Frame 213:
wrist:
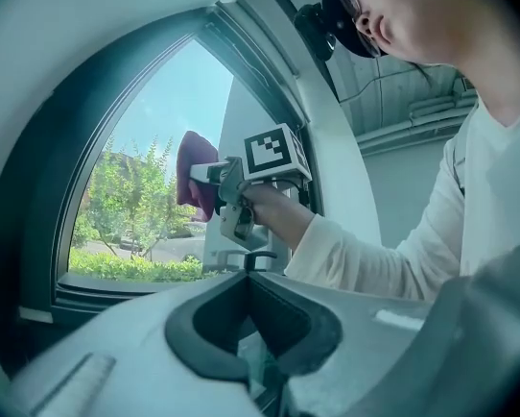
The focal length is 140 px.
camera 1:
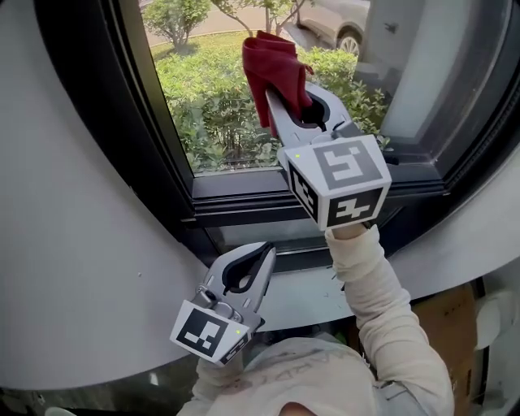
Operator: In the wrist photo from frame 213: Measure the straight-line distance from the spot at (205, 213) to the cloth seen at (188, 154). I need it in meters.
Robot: 0.115 m
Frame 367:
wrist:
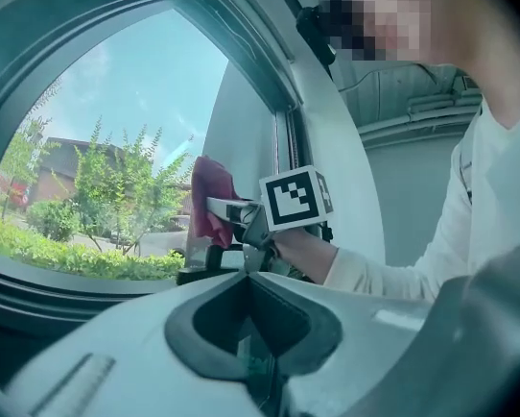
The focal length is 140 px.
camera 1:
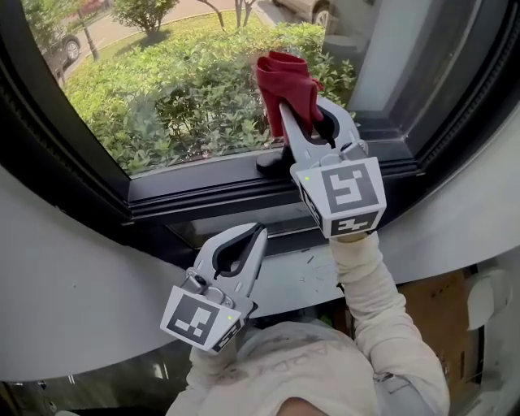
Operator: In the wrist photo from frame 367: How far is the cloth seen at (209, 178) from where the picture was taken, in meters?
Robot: 0.245 m
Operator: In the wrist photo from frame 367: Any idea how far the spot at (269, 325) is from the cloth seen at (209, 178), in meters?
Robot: 0.230 m
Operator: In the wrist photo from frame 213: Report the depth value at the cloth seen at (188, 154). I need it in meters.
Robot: 0.234 m
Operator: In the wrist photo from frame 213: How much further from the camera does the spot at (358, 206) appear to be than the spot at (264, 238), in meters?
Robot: 0.340 m
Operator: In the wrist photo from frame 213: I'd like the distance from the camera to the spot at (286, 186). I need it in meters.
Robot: 0.204 m
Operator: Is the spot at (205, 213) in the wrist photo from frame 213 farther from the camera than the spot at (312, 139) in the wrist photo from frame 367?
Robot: no
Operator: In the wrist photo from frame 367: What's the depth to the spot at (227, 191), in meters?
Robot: 0.250 m
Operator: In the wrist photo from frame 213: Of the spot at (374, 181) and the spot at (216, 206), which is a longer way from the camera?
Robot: the spot at (374, 181)
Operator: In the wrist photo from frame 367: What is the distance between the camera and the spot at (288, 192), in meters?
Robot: 0.158 m
